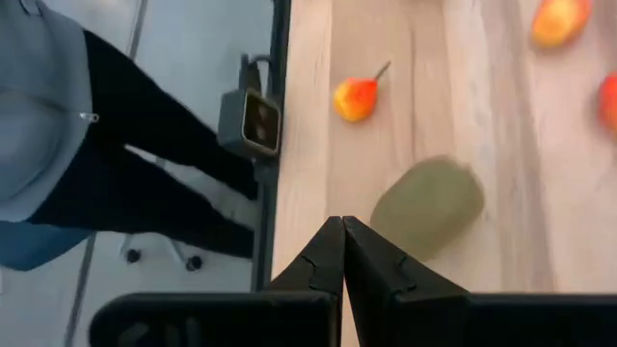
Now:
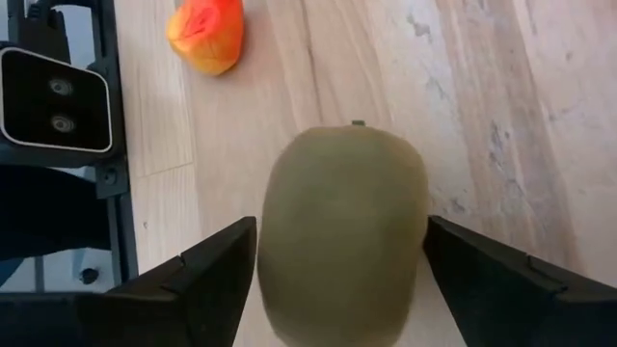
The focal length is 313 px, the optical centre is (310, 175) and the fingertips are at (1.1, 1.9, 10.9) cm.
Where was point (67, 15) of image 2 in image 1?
[260, 68]
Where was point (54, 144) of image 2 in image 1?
[257, 143]
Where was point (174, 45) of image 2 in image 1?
[338, 103]
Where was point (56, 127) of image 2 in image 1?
[258, 134]
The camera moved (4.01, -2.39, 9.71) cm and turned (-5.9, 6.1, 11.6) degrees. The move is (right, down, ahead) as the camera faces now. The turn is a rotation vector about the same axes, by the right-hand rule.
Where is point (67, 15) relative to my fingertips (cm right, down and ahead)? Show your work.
Same point in image 1: (260, 68)
Lens distortion: small
Without the rotation = (260, 68) rotated by (5.9, -6.1, -11.6) degrees = (197, 44)
Parallax in x = 197 - 67 = 130 px
Pixels from centre = 197 - 310 = -113 px
Depth = (focal length * move right - pixels from centre * move ahead) / parallax = (313 * 4.01 - (-113) * 9.71) / 130 = (1255.13 - (-1097.23)) / 130 = 2352.36 / 130 = 18.1 cm
Right of the camera ~ -14.3 cm
Down from the camera ~ -9.3 cm
From the fingertips = (right, down, depth) - fingertips = (-14.3, -9.3, 18.1) - (1.1, 1.9, 10.9) = (-15.4, -11.2, 7.2) cm
If I closed now, would that point be between the fingertips? no
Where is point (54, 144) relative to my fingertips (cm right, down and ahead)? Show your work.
Same point in image 1: (257, 143)
Lens distortion: small
Without the rotation = (257, 143) rotated by (5.9, -6.1, -11.6) degrees = (212, 124)
Parallax in x = 212 - 54 = 158 px
Pixels from centre = 212 - 310 = -98 px
Depth = (focal length * move right - pixels from centre * move ahead) / parallax = (313 * 4.01 - (-98) * 9.71) / 158 = (1255.13 - (-951.58)) / 158 = 2206.71 / 158 = 14.0 cm
Right of the camera ~ -11.6 cm
Down from the camera ~ -1.4 cm
From the fingertips = (right, down, depth) - fingertips = (-11.6, -1.4, 14.0) - (1.1, 1.9, 10.9) = (-12.7, -3.3, 3.1) cm
If I closed now, would that point be between the fingertips? no
